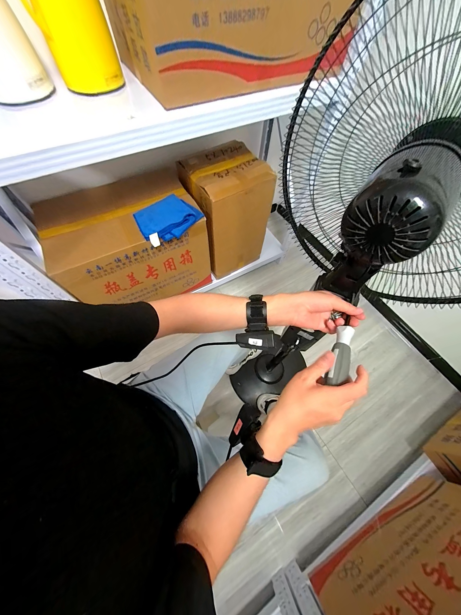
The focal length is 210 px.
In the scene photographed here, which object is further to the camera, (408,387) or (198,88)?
(408,387)

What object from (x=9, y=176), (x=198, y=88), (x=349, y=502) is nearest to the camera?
(x=9, y=176)

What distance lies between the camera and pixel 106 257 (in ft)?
2.468

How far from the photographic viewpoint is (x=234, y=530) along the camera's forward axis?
0.961 feet

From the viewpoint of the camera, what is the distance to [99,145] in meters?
0.495

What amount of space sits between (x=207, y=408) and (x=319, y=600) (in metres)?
0.701

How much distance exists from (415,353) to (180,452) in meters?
1.479

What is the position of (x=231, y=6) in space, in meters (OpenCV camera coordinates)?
(0.002, -0.633, 0.441)

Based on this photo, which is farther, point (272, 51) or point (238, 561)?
point (238, 561)

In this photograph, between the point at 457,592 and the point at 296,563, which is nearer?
the point at 457,592

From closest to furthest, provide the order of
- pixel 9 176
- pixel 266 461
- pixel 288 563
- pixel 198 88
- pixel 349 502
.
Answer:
pixel 266 461 < pixel 9 176 < pixel 198 88 < pixel 288 563 < pixel 349 502

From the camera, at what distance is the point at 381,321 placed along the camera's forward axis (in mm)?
1365

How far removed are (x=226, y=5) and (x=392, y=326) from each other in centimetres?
162.8

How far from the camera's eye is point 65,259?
0.724 m

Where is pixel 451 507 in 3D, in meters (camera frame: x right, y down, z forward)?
(0.704, 0.637, 0.675)

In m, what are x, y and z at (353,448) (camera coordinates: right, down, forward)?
(0.589, 0.678, 1.016)

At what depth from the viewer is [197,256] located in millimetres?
1002

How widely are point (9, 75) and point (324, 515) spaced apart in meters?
1.838

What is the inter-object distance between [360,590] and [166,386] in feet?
2.597

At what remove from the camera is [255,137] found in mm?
1068

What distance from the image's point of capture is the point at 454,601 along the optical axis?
47.3cm

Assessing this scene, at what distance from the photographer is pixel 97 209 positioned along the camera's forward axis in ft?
3.184

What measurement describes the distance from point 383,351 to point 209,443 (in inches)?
47.68
